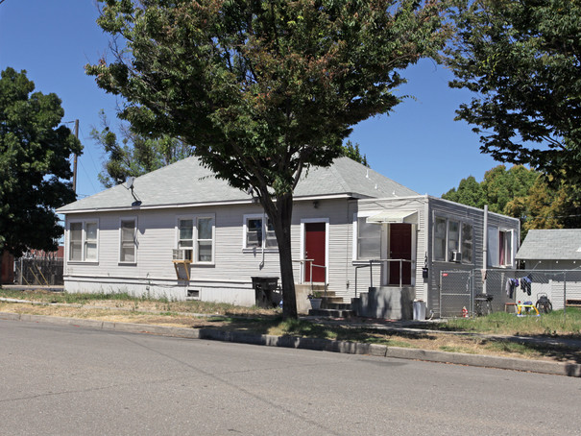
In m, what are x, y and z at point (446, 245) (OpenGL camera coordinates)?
(5.01, -0.88, -19.53)

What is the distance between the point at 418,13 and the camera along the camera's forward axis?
12.7m

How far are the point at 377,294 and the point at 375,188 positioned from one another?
4876 mm

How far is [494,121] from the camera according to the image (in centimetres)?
1149

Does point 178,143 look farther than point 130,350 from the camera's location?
Yes

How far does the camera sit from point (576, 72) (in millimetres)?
9894

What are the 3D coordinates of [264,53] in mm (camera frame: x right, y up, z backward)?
(-525, 3330, -12249)

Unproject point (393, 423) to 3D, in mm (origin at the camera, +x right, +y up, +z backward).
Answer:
(1017, -2029, -5999)

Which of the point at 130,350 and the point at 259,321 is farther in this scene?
the point at 259,321

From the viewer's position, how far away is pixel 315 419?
238 inches

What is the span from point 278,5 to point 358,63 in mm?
2076

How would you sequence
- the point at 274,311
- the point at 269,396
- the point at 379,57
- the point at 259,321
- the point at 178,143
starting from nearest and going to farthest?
the point at 269,396
the point at 379,57
the point at 259,321
the point at 274,311
the point at 178,143

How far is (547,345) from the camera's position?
38.8ft

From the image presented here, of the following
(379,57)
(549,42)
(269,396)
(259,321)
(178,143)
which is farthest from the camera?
(178,143)

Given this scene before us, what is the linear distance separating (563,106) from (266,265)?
12243 mm

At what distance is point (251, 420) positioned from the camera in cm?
593

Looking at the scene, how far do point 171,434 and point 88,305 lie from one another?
15183mm

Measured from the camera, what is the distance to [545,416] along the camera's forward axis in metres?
6.56

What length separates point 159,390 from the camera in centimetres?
714

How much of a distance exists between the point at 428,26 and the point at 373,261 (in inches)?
327

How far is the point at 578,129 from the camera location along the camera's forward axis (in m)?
10.7

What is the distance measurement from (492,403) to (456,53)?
711 centimetres

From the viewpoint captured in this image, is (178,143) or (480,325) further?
(178,143)
